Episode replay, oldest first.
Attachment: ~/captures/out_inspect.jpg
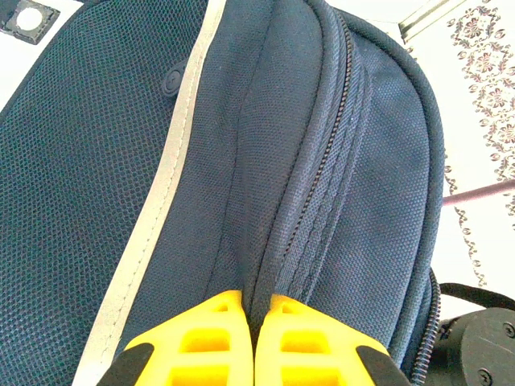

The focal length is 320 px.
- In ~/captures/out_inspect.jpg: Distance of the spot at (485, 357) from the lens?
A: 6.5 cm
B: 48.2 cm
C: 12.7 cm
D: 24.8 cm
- C: 12.7 cm
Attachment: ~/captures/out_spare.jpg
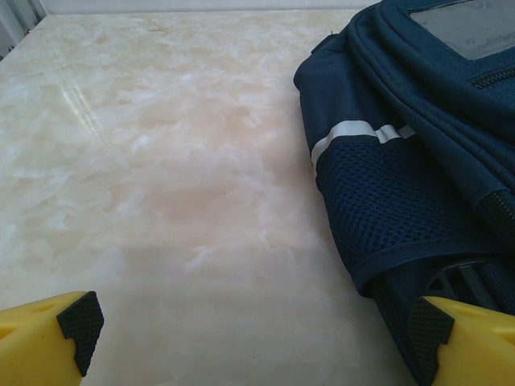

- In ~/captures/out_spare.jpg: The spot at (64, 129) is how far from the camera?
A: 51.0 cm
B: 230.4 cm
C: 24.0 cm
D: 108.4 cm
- C: 24.0 cm
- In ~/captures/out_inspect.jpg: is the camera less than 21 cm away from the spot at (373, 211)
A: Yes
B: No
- A: Yes
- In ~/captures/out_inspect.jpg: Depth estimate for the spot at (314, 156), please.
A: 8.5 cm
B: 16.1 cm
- A: 8.5 cm
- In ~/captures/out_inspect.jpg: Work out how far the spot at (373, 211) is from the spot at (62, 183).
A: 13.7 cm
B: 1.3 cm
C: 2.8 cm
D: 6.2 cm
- A: 13.7 cm
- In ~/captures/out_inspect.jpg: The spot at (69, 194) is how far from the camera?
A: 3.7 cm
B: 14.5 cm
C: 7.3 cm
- B: 14.5 cm
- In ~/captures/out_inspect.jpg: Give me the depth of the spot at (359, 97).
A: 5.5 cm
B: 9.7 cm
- B: 9.7 cm
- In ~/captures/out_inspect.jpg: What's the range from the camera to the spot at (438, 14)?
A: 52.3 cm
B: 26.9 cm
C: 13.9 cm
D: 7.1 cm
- A: 52.3 cm
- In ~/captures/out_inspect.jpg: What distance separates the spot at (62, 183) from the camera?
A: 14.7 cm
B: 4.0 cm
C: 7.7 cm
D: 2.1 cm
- A: 14.7 cm
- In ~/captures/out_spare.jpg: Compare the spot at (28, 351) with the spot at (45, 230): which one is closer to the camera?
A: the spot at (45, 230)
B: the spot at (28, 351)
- B: the spot at (28, 351)
